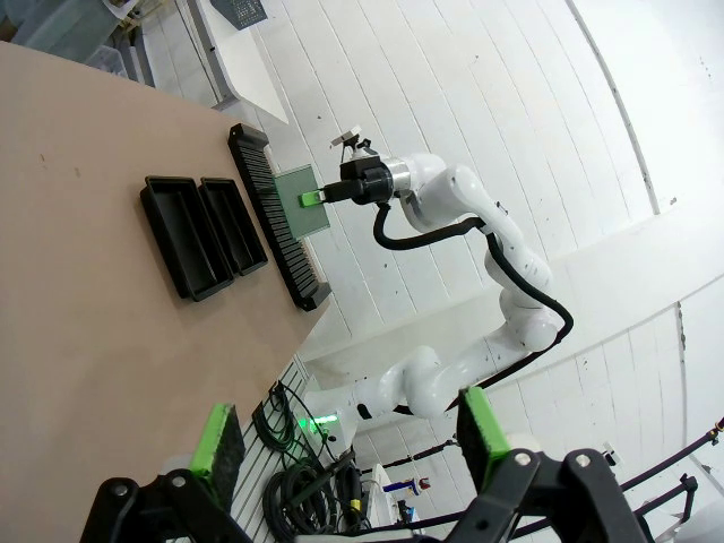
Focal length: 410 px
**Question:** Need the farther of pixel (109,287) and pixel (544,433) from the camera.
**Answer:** pixel (544,433)

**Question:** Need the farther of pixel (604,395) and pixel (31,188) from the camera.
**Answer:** pixel (604,395)

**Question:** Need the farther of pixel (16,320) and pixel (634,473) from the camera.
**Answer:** pixel (634,473)

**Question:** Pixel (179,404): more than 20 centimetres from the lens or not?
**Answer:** yes

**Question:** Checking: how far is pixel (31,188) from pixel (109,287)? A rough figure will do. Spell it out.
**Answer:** fifteen centimetres

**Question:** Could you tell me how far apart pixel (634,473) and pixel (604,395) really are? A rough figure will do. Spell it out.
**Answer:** eighty-six centimetres

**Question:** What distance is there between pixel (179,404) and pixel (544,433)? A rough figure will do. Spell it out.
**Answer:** two hundred forty-three centimetres

